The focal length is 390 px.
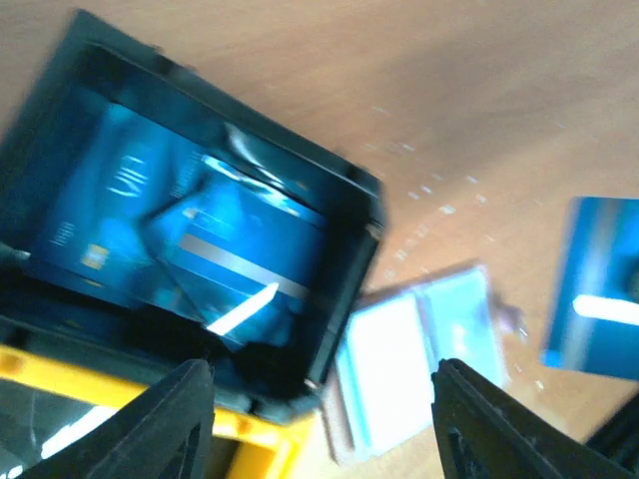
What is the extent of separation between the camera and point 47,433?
199 mm

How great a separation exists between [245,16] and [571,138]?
302 mm

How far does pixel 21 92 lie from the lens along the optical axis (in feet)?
0.648

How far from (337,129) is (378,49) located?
6.9cm

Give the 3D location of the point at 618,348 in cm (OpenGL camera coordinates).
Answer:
(13.5, -4.8, -17.2)

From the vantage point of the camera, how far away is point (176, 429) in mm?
77

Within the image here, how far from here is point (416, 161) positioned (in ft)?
0.947

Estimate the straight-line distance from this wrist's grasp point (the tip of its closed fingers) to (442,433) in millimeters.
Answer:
31

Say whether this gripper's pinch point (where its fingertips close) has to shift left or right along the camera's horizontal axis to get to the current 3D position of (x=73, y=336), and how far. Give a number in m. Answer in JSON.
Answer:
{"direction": "left", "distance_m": 0.088}

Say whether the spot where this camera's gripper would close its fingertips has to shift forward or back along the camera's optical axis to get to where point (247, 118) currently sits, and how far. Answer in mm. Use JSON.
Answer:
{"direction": "forward", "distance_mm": 76}

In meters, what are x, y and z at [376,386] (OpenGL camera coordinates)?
(0.041, -0.098, -0.262)

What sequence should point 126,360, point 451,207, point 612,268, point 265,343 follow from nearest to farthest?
point 126,360 → point 612,268 → point 265,343 → point 451,207

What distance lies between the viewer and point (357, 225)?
229 millimetres

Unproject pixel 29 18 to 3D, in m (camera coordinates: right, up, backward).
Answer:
(-0.147, 0.114, -0.199)

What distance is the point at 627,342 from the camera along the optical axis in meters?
0.170

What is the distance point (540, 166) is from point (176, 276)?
12.23 inches

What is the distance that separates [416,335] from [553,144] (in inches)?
8.54

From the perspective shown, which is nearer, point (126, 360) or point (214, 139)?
point (126, 360)

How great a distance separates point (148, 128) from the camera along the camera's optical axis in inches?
8.35

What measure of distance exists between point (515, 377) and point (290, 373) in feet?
0.705

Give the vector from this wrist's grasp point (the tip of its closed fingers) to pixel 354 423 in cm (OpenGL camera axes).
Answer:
(2.5, -8.9, -16.9)

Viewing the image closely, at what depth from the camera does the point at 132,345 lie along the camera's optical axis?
0.162m

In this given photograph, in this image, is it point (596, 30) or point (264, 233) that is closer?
point (264, 233)

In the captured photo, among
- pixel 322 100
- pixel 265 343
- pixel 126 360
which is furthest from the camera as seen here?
pixel 322 100

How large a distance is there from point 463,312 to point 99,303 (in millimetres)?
245

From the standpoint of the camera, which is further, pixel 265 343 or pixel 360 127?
pixel 360 127

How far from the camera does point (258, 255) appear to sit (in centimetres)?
23.4
